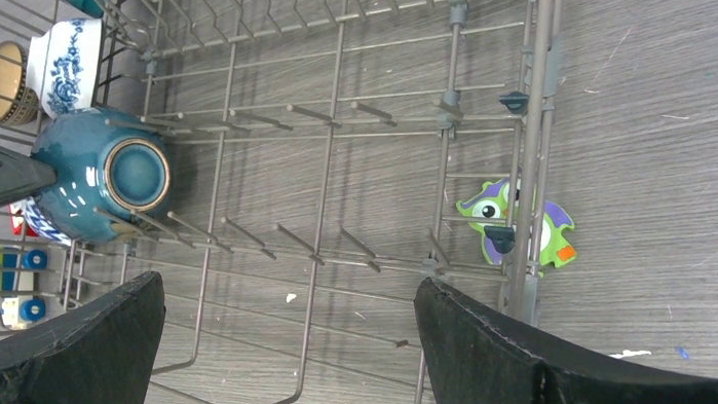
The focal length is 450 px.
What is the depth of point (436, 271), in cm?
31.7
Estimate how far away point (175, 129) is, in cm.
47.6
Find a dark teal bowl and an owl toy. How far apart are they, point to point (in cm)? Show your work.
Dark teal bowl: at (108, 159), depth ≈ 35.0 cm
Owl toy: at (486, 206), depth ≈ 29.2 cm
Difference across the image ≈ 27.7 cm
Depth difference = 35.0 - 29.2 = 5.8 cm
Total distance = √(difference across the image² + depth difference²) = √(27.7² + 5.8²) = 28.3 cm
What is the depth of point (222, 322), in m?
0.416
